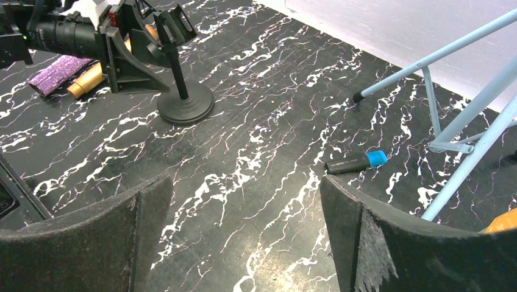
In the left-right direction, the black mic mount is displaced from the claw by 254 millimetres left.
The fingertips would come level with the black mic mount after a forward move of 235 millimetres.
